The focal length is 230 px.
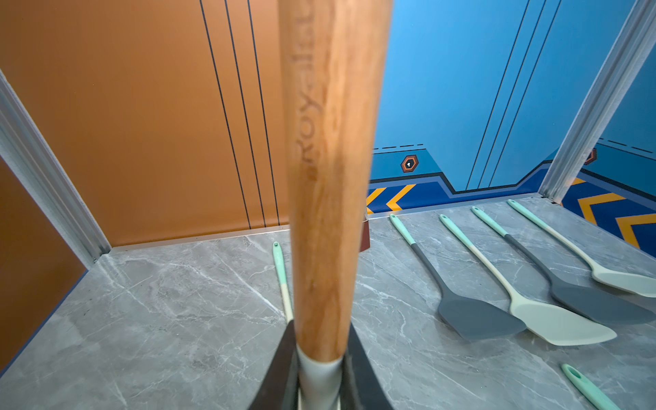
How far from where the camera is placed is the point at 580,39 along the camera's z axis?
0.49 metres

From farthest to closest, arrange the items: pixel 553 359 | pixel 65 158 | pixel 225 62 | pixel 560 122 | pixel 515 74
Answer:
1. pixel 560 122
2. pixel 515 74
3. pixel 65 158
4. pixel 225 62
5. pixel 553 359

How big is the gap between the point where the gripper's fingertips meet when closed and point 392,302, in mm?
334

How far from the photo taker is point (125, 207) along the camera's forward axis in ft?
1.65

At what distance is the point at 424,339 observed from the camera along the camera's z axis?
33.8 cm

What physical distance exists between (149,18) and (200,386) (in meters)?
0.51

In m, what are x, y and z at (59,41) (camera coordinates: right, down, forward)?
(-0.401, -0.229, 0.350)

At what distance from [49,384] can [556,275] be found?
80.7cm

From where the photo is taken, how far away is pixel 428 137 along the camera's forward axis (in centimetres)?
55.0

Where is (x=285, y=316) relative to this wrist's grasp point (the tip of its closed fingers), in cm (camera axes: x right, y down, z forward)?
(-5.7, 12.4, 27.6)

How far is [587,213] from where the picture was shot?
1.993 ft

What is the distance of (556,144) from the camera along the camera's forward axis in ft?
2.04

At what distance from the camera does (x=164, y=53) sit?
1.244 ft

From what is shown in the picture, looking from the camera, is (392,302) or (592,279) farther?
(592,279)

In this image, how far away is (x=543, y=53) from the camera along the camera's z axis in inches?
19.47

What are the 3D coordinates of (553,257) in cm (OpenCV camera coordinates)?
(46.6, 10.5, 45.8)

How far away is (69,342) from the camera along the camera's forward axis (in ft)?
1.13

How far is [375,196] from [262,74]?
1.234 feet

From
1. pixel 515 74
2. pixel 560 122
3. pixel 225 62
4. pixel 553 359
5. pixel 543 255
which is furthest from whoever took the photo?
pixel 560 122

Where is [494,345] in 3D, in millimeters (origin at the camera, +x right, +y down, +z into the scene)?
(249, 194, 329)

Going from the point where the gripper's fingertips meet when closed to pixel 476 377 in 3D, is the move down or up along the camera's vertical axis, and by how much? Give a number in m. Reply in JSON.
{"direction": "down", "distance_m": 0.163}

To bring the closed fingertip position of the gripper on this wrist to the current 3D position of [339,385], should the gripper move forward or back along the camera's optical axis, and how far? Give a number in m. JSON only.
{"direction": "back", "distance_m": 0.017}

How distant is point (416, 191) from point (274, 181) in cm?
37.8

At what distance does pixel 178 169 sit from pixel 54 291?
310mm

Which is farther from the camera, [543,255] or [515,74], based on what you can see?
[515,74]

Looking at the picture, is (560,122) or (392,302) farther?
(560,122)

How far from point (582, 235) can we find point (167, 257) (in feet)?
2.96
